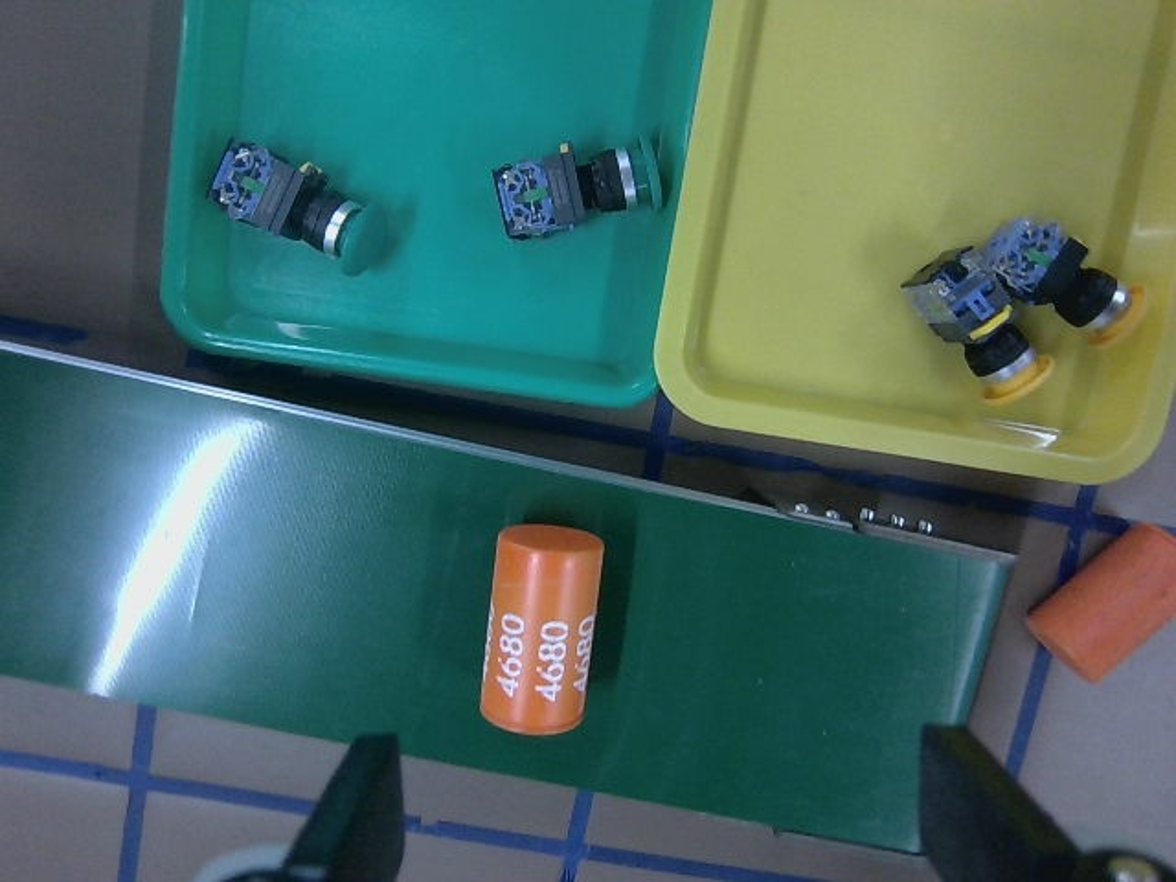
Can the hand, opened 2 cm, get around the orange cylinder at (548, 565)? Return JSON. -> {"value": false}
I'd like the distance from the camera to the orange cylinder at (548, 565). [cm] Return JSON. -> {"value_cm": 35.8}
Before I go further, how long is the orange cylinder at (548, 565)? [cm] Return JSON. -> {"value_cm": 8.9}
